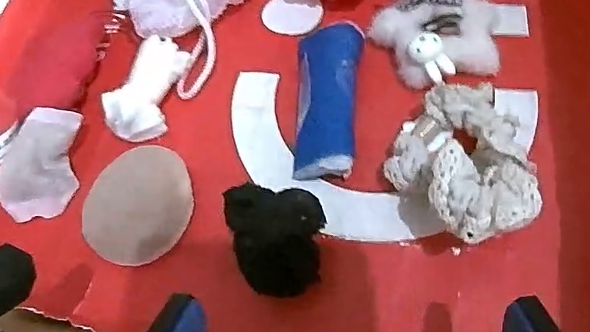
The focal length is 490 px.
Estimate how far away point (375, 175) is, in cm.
19.8
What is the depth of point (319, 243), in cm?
18.8
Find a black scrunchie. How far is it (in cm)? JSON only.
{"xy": [275, 240], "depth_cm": 15.7}
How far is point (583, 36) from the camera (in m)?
0.200
